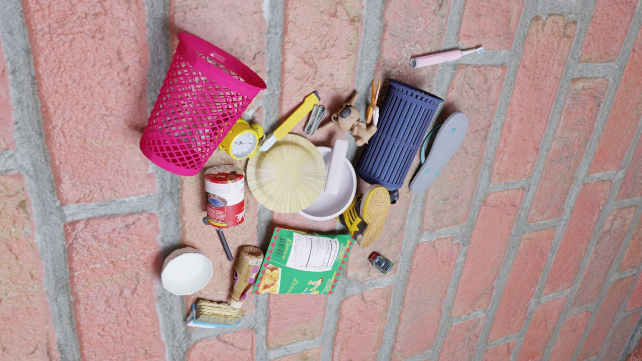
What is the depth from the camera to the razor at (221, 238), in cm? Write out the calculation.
Opposite edges: (204, 217), (232, 260)
Physical size across the view ≈ 12.4 cm
Size in pixels = √((232 − 204)² + (260 − 217)²) = 51 px
Focal length ≈ 460 px
Distance = focal length × physical size / size in pixels = 460 × 12.4 / 51 = 111.8 cm
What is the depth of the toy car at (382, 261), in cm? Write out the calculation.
Opposite edges: (370, 255), (390, 270)
Physical size across the view ≈ 7.5 cm
Size in pixels = √((390 − 370)² + (270 − 255)²) = 25 px
Distance = focal length × physical size / size in pixels = 460 × 7.5 / 25 = 138.0 cm
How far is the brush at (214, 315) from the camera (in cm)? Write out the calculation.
Opposite edges: (189, 312), (242, 318)
Physical size across the view ≈ 13.6 cm
Size in pixels = √((242 − 189)² + (318 − 312)²) = 53 px
Distance = focal length × physical size / size in pixels = 460 × 13.6 / 53 = 118.0 cm
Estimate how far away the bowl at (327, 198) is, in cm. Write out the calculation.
Opposite edges: (342, 140), (319, 220)
Physical size across the view ≈ 20.4 cm
Size in pixels = √((342 − 319)² + (220 − 140)²) = 83 px
Distance = focal length × physical size / size in pixels = 460 × 20.4 / 83 = 113.1 cm
